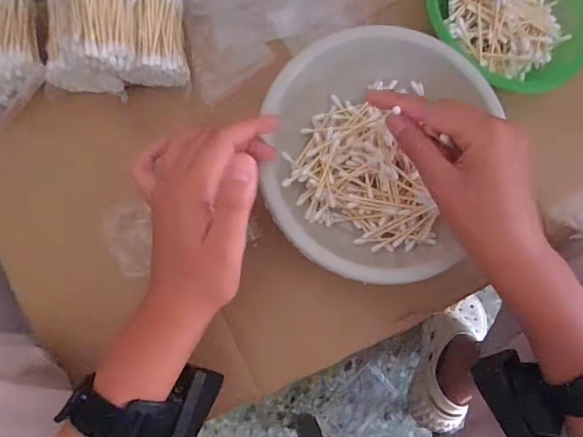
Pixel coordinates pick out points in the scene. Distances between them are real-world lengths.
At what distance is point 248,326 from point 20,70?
10.80 inches

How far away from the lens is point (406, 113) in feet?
0.888

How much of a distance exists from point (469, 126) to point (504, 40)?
19.0 cm

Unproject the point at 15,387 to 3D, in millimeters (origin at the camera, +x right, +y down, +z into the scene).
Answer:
(-180, 112, 297)

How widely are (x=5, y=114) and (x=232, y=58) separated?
0.189 m

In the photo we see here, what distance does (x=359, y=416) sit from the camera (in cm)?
76.2

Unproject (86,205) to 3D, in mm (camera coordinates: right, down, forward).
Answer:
(-166, -9, 372)

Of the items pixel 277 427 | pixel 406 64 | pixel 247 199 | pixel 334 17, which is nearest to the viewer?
pixel 247 199

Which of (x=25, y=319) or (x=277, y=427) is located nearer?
(x=25, y=319)

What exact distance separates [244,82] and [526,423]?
35.0 centimetres

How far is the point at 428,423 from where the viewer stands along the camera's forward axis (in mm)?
642

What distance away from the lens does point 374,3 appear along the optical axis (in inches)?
16.04

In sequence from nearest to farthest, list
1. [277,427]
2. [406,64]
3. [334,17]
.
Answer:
[406,64]
[334,17]
[277,427]

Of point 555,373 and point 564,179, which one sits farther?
point 564,179

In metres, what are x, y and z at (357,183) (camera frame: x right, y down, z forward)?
(0.057, -0.029, 0.364)

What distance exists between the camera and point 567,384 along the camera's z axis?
0.246m

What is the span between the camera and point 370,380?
0.772m

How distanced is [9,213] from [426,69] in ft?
1.212

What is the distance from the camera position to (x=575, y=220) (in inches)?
16.09

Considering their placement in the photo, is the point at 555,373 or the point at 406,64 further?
the point at 406,64

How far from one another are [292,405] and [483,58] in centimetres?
64.8

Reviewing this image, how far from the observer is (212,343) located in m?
0.375

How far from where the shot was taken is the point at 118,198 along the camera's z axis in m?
0.368
